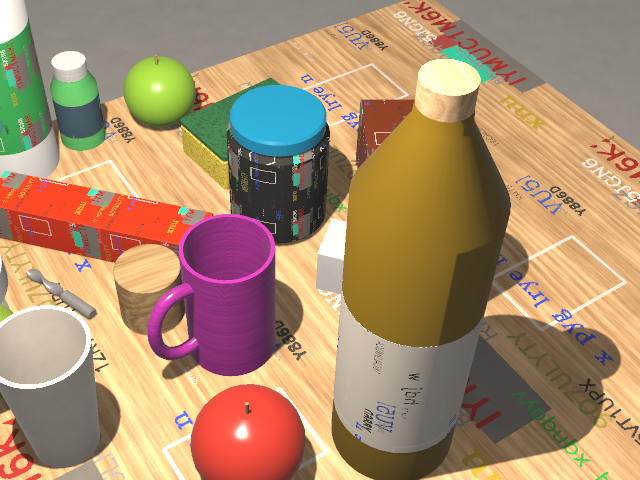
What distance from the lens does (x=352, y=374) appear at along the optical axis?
0.567 metres

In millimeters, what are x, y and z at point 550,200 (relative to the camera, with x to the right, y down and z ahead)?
(213, -36, 835)

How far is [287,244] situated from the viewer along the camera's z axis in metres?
0.785

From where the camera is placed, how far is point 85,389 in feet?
1.899

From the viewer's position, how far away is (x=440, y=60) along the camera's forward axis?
445mm

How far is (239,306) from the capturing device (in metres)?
0.630

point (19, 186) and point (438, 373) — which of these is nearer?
point (438, 373)

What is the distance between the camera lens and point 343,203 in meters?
0.823

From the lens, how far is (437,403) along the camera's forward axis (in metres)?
0.565

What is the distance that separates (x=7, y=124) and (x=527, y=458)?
0.503 metres

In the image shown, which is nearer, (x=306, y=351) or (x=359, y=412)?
(x=359, y=412)

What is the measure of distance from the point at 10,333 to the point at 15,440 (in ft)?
0.334

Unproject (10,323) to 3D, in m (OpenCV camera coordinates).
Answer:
(-0.199, 0.054, 0.581)

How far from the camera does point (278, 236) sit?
771 mm

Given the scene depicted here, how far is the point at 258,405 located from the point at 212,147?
0.982 ft

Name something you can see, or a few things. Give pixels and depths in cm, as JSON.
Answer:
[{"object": "jar", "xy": [279, 160], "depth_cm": 71.4}, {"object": "cylinder", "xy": [146, 285], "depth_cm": 67.9}]

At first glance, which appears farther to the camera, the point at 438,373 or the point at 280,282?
the point at 280,282

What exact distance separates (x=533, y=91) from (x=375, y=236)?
0.542 m
